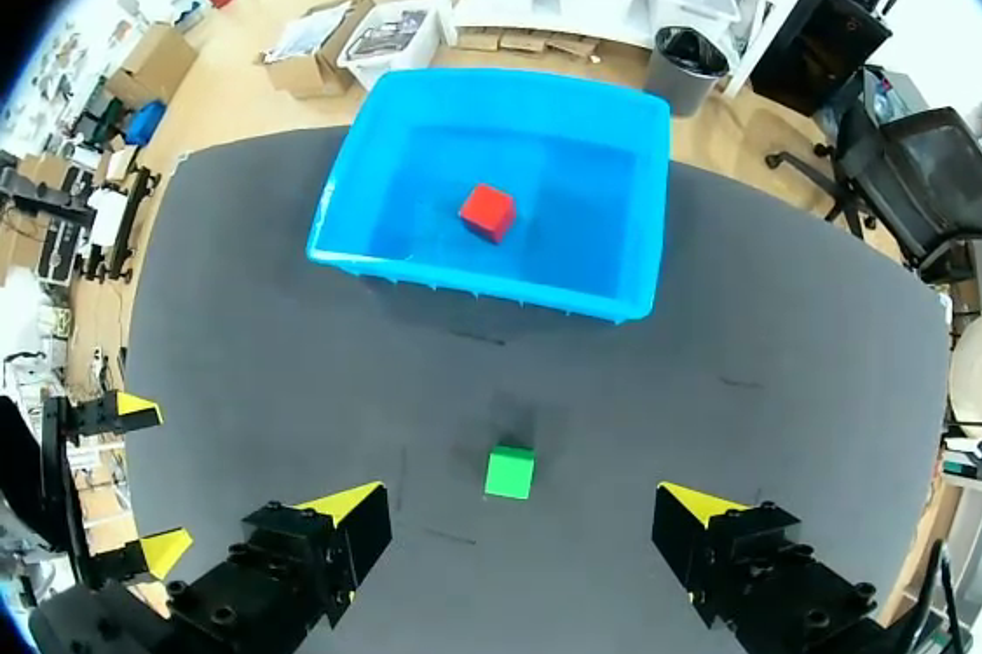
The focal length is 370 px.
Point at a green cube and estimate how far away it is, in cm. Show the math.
Position in the image: (510, 463)
Opposite edges: (489, 469), (532, 475)
Size in the image = sqrt((532 - 489)^2 + (475 - 469)^2) = 43 px
True size: about 2.9 cm
Depth = focal length * true size / size in the image = 370 * 2.9 / 43 = 25.0 cm
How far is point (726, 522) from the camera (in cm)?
7.3
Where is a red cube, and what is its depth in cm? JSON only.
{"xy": [491, 210], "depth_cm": 23.9}
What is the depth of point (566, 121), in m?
0.25
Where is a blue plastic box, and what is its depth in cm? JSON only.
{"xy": [579, 149], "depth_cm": 27.0}
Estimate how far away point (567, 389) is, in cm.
26.7
